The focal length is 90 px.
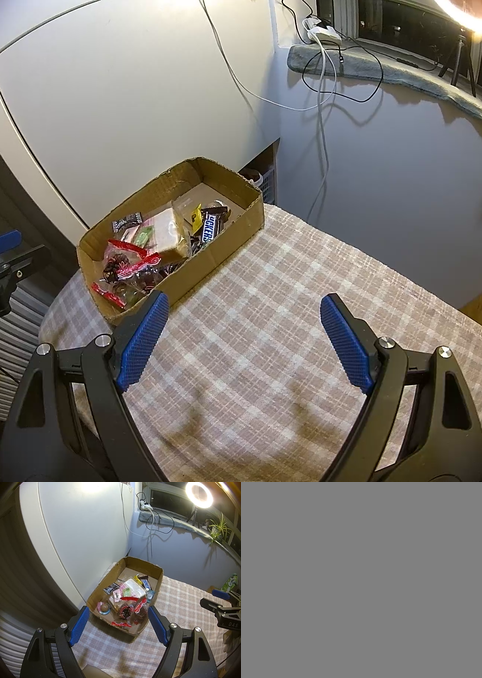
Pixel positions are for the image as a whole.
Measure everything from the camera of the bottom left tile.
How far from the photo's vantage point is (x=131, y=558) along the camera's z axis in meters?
0.368

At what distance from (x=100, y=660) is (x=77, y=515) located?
379 millimetres

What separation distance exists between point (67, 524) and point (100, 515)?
13.7 centimetres

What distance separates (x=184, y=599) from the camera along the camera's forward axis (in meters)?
0.302

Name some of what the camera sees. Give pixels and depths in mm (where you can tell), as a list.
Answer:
- pink wrapper [103,607]: 278 mm
- ring light [198,494]
- plant [218,525]
- green carton [230,584]
- grey wall [180,549]: 579 mm
- white cabinet [84,534]: 214 mm

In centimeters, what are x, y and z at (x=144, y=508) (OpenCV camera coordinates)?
(20.2, -58.5, 53.4)

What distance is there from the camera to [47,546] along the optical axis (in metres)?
0.122

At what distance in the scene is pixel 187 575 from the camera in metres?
0.700

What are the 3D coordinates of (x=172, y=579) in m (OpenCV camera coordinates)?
(0.241, -0.014, 0.367)

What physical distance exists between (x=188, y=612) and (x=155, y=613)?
29.8 centimetres

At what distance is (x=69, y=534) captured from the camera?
0.546 ft

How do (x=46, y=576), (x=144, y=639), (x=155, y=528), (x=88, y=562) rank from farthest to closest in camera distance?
1. (x=155, y=528)
2. (x=88, y=562)
3. (x=144, y=639)
4. (x=46, y=576)

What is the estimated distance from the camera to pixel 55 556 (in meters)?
0.151

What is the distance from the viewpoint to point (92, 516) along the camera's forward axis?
8.13 inches

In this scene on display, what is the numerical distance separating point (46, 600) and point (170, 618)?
44.3cm

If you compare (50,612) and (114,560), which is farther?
(114,560)

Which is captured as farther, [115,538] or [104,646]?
[115,538]

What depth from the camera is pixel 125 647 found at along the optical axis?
215mm
